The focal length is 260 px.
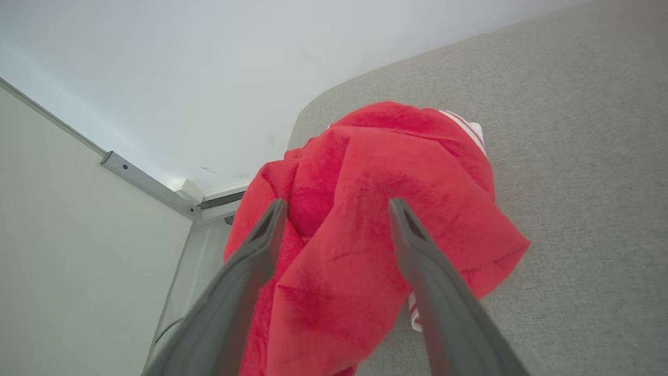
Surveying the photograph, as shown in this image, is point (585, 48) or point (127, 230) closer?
point (585, 48)

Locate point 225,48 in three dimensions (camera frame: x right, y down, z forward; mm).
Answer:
(-228, -313, 515)

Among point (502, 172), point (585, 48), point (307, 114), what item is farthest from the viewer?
point (307, 114)

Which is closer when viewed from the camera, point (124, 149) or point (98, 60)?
point (98, 60)

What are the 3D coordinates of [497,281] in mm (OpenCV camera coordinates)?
(106, 53, 162)

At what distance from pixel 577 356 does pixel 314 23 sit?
0.577 metres

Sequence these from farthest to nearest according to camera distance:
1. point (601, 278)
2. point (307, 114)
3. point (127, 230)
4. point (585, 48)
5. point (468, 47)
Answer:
point (127, 230) → point (307, 114) → point (468, 47) → point (585, 48) → point (601, 278)

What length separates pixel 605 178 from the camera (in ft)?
0.596

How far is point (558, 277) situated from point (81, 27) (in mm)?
854

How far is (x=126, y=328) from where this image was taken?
0.621 m

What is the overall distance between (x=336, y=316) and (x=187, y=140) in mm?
742

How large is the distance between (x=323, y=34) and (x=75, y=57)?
0.565 m

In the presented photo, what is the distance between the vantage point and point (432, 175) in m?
0.159

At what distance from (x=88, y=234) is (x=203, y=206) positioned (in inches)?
12.89

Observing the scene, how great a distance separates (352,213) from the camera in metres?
0.145

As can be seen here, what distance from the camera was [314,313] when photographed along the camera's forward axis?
0.140 m

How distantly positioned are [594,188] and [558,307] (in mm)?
96

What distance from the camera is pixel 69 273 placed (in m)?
0.542

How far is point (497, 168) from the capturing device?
22.1 centimetres

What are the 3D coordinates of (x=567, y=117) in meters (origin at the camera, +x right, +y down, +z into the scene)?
(0.209, -0.074, 0.218)

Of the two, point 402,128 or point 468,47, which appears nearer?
point 402,128

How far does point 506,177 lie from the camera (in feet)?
0.702

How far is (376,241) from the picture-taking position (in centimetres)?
14.8
